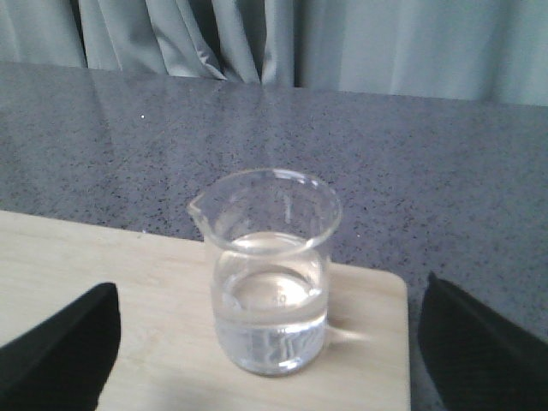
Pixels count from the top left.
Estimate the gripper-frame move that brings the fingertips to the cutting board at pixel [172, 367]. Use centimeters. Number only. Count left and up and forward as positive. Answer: [3.9, -4.3, 2.6]
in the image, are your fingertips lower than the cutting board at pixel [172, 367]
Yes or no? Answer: no
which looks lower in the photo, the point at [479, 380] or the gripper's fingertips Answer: the point at [479, 380]
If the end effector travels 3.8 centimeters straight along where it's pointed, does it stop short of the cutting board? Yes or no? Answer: no
